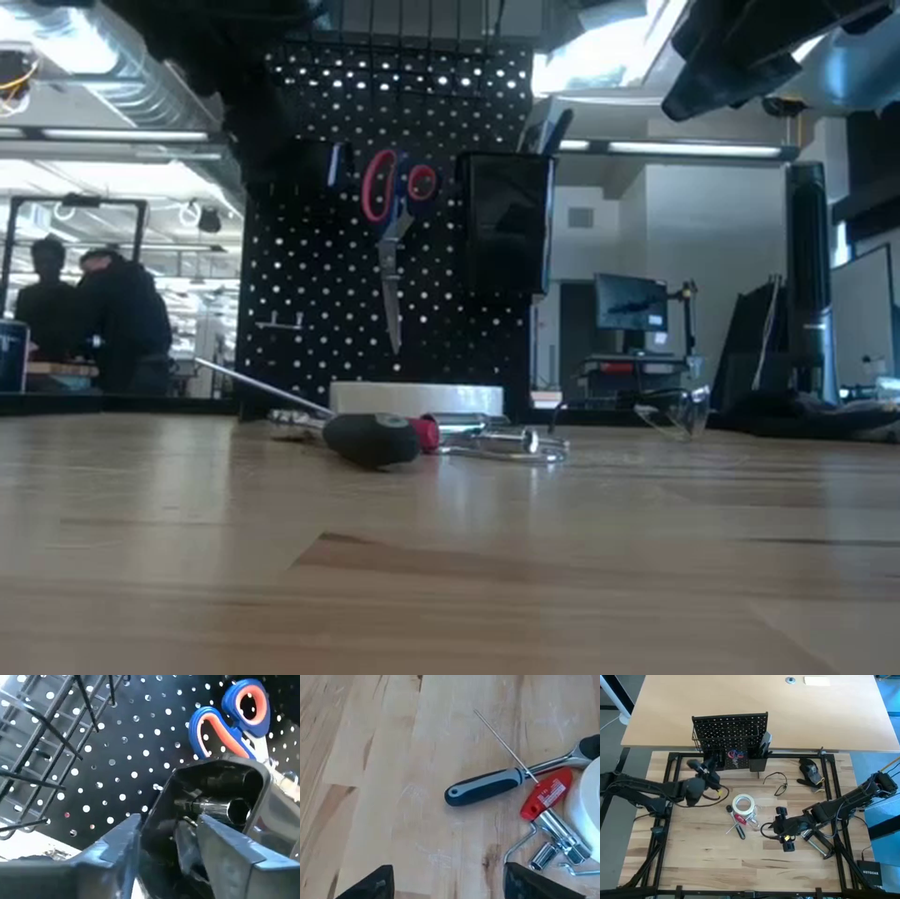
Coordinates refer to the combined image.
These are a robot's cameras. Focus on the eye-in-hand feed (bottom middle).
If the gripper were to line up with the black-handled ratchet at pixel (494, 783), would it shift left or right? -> right
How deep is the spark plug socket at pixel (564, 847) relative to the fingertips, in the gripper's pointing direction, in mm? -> 144 mm
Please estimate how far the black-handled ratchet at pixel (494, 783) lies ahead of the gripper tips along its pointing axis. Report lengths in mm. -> 185 mm
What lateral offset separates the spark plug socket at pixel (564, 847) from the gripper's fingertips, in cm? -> right 12.0 cm
